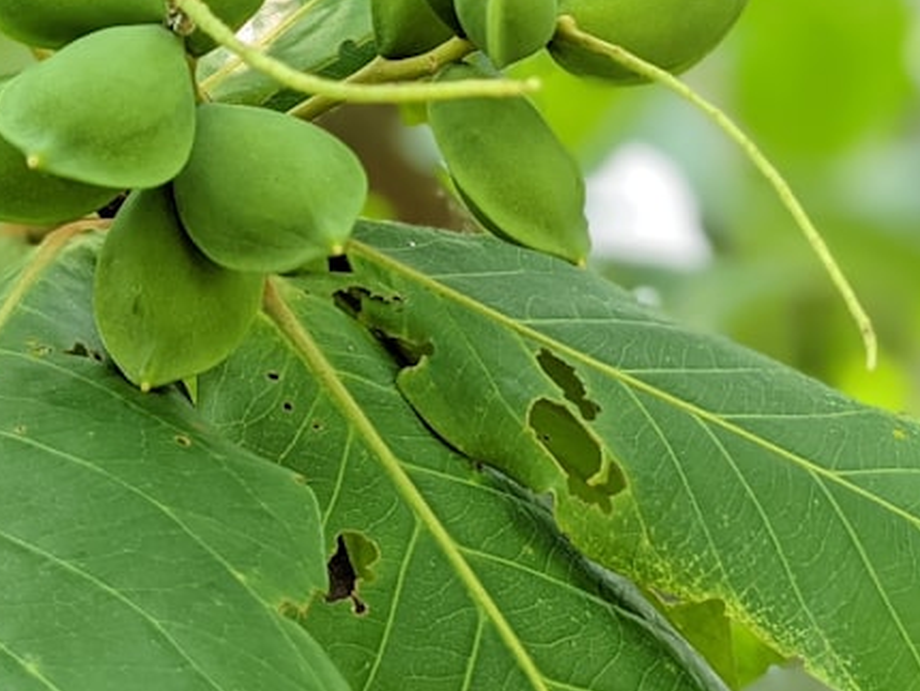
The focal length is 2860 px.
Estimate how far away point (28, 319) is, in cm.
47.4
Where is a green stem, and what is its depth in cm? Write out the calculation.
Pixel: (345, 86)
Opposite edges: (170, 5), (538, 90)
Apparent size = sqrt((538 - 170)**2 + (90 - 5)**2) = 378 px
Physical size ~ 5.7 cm
Depth = focal length * physical size / apparent size = 2860 * 5.7 / 378 = 43.1 cm
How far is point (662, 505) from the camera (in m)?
0.471
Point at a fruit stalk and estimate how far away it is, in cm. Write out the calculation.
Pixel: (749, 155)
Opposite edges: (574, 18), (874, 364)
Apparent size = sqrt((874 - 574)**2 + (364 - 18)**2) = 458 px
Physical size ~ 7.0 cm
Depth = focal length * physical size / apparent size = 2860 * 7.0 / 458 = 43.7 cm
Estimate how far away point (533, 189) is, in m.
0.436
